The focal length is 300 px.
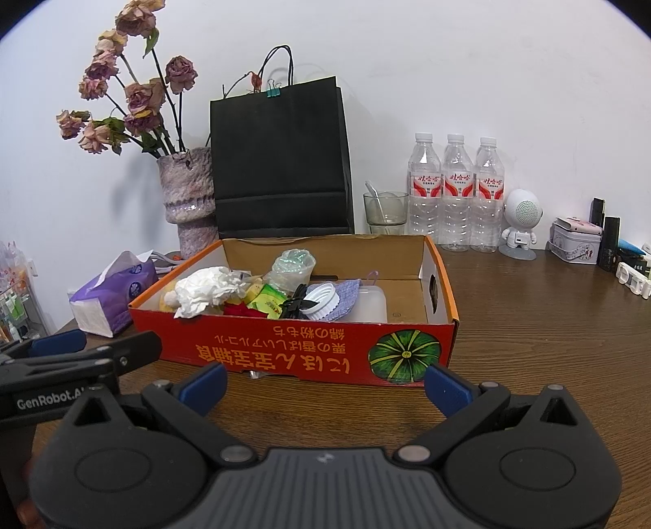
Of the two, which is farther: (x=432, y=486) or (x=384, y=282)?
(x=384, y=282)

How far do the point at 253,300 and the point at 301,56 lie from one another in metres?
0.504

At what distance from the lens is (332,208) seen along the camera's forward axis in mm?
489

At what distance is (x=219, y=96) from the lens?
0.532 metres

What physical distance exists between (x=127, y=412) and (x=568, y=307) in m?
0.476

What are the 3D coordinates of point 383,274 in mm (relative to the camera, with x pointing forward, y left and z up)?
(435, -82, 28)

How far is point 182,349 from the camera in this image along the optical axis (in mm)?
284

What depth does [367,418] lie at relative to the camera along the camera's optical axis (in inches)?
8.82

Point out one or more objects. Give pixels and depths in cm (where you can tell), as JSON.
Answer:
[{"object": "wooden table", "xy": [529, 326], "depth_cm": 30.5}, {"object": "white ribbed lid", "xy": [324, 301], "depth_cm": 29.3}, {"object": "clear plastic cup", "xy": [293, 265]}, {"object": "red cardboard box", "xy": [309, 350], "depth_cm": 24.5}]

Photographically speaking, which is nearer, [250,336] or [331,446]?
[331,446]

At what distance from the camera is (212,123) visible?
1.519ft

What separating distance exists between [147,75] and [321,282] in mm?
703

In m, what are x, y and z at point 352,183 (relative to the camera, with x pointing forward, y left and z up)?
(0.578, -0.051, 0.220)

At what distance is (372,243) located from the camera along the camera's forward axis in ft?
1.370

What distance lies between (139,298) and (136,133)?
1.410 ft

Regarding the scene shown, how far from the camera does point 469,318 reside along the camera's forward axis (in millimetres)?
335

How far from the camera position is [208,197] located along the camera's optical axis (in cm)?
55.7

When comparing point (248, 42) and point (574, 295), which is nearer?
point (574, 295)
